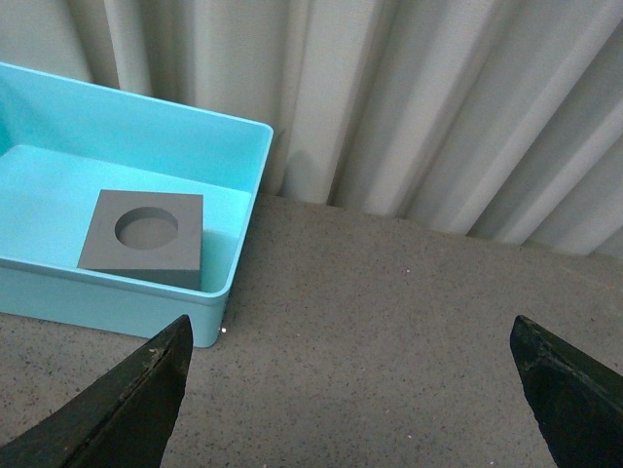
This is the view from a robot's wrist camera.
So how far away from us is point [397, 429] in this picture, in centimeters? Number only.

34

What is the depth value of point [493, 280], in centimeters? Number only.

50

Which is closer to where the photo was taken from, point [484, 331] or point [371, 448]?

point [371, 448]

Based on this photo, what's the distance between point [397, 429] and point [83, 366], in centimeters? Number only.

27

